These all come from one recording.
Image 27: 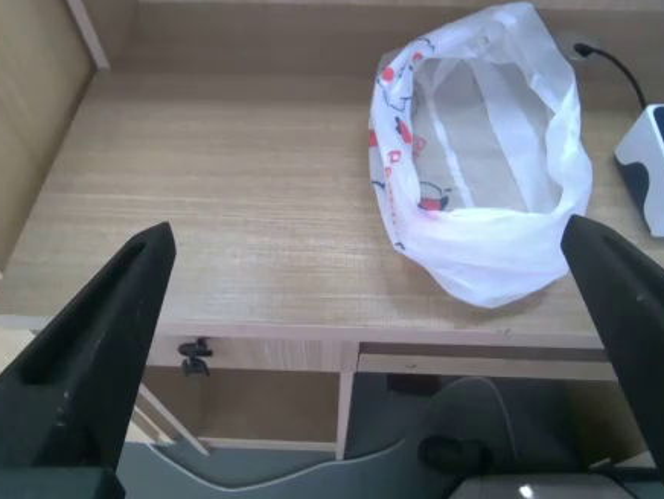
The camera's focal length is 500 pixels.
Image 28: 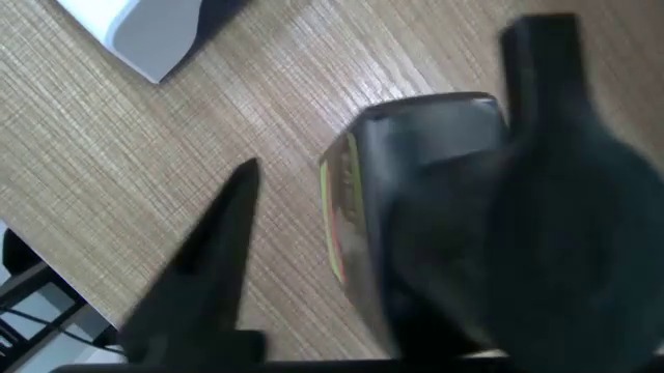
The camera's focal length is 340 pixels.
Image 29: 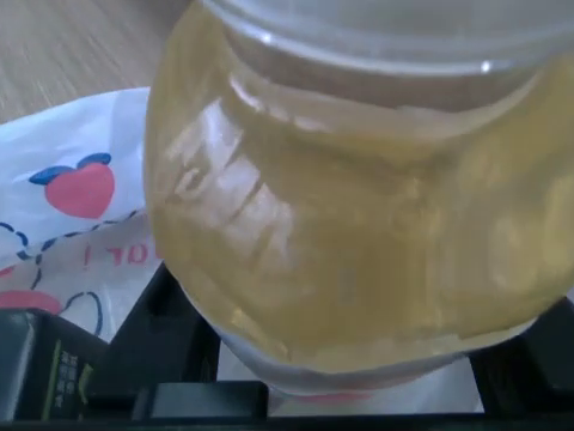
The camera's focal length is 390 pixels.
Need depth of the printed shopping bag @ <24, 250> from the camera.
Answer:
Maybe 0.156 m.
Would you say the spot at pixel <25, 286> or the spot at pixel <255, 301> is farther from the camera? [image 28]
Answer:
That's the spot at pixel <25, 286>.
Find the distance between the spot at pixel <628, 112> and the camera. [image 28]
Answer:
Roughly 0.180 m.
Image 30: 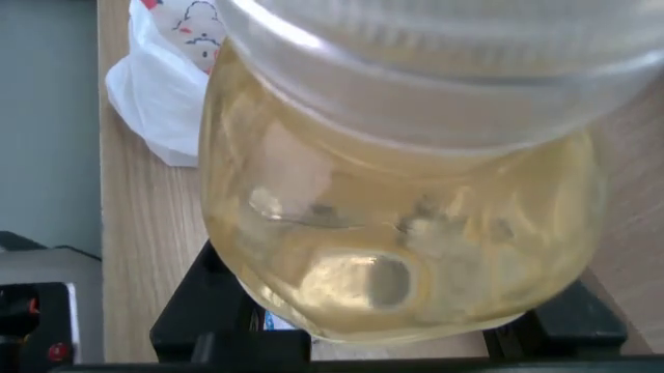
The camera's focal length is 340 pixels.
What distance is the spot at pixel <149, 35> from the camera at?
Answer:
Roughly 0.270 m from the viewpoint.
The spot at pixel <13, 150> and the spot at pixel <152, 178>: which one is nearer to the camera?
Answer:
The spot at pixel <152, 178> is the nearer one.
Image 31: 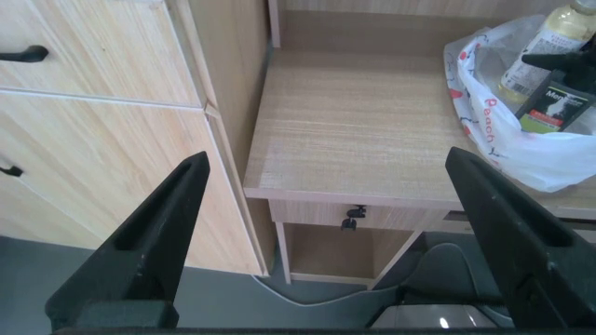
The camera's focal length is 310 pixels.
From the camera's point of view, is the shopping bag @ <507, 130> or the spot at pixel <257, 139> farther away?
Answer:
My answer is the spot at pixel <257, 139>.
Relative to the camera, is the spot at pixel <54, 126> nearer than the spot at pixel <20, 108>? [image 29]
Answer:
yes
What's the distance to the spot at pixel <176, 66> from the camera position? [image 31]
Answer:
0.325 m or so.
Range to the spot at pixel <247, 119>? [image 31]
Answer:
Looks like 0.531 m.
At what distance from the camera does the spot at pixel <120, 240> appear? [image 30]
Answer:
0.258 m, roughly.
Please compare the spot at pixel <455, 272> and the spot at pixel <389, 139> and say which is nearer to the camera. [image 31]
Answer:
the spot at pixel <389, 139>
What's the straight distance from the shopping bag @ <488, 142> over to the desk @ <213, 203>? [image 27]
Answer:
About 0.289 m apart.
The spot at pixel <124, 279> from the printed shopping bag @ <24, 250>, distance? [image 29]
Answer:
It comes to 0.042 m.
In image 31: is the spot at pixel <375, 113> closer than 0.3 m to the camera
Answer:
no
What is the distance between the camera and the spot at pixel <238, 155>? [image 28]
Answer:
Its depth is about 0.167 m.
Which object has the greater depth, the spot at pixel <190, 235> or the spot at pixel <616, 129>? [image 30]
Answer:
The spot at pixel <616, 129> is the more distant one.
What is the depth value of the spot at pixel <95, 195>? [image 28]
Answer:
About 0.163 m.
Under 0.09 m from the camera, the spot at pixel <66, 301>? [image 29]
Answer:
no
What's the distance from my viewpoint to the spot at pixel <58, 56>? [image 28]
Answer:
Approximately 0.157 m.
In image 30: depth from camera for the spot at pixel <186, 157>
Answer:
Estimated at 0.300 m.
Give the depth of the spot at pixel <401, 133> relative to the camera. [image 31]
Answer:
Depth: 0.494 m.
